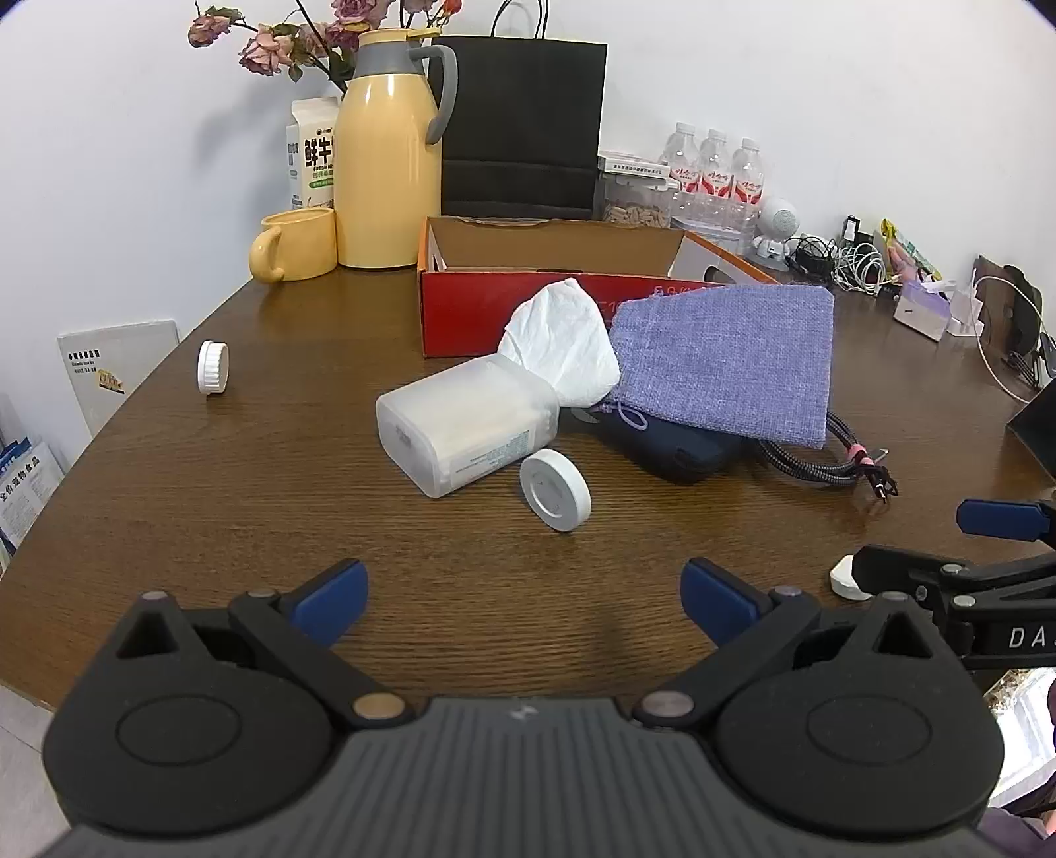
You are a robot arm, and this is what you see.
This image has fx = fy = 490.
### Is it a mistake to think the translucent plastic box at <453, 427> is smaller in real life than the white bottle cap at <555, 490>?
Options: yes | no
yes

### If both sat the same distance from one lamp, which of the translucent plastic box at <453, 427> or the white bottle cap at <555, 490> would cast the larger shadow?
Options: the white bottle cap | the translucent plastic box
the translucent plastic box

